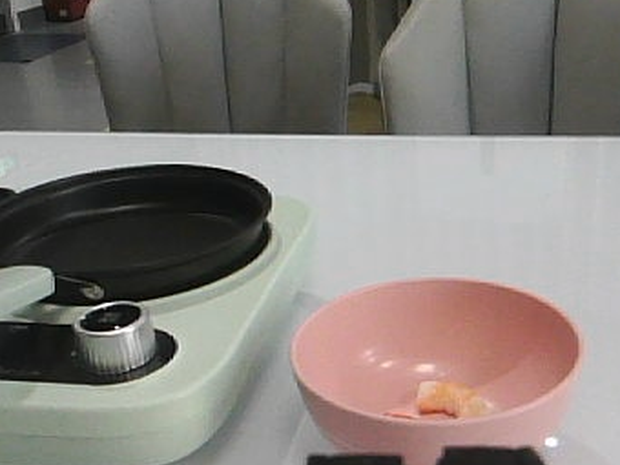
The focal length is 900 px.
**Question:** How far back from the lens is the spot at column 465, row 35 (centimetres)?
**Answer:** about 130.5 centimetres

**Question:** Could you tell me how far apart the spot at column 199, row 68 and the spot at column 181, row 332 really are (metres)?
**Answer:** about 1.451 metres

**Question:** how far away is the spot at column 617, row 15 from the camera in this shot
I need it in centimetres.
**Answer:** about 124.3 centimetres

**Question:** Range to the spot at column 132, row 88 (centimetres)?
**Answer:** about 175.6 centimetres

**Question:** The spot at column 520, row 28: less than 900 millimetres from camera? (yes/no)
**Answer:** no

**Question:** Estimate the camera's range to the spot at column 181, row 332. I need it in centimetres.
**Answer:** about 42.4 centimetres

